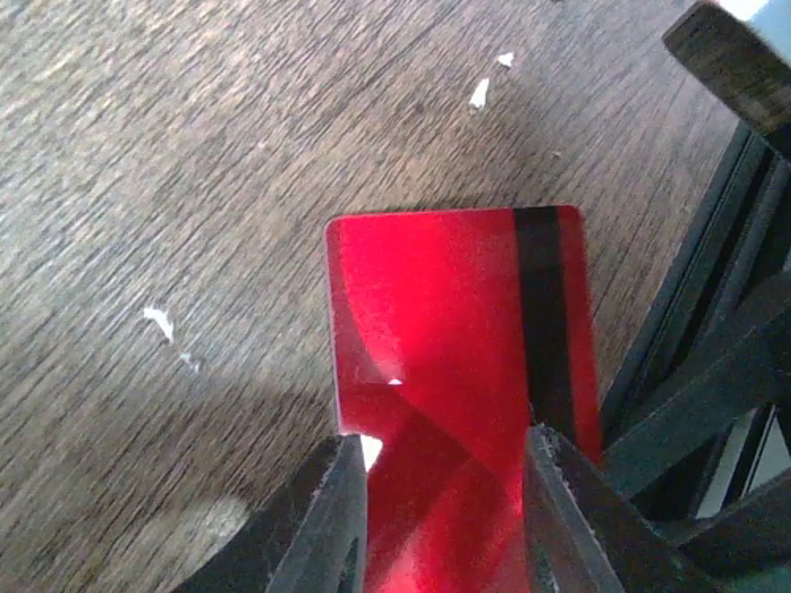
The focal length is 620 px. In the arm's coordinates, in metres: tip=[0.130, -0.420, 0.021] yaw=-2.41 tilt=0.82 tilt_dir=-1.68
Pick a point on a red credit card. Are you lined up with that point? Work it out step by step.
Red credit card: pixel (443, 336)
Where the gripper would land if it went straight down: (407, 458)
Offset right in the image ≈ 0.007 m
Offset up in the image ≈ 0.020 m
Image right, in the arm's axes = (cos(yaw), sin(yaw)) = (cos(-2.41), sin(-2.41)) = (-0.744, -0.668)
Image up, in the arm's axes = (-sin(yaw), cos(yaw)) = (0.668, -0.744)
Move = offset right · image right + offset up · image up = 0.007 · (-0.744, -0.668) + 0.020 · (0.668, -0.744) = (0.008, -0.020) m
New position = tip + move = (0.130, -0.420) + (0.008, -0.020) = (0.138, -0.440) m
Length of the move = √(0.008² + (-0.020)²) = 0.022 m
Lined up (within 0.02 m)? 0.022 ≥ 0.02, so no
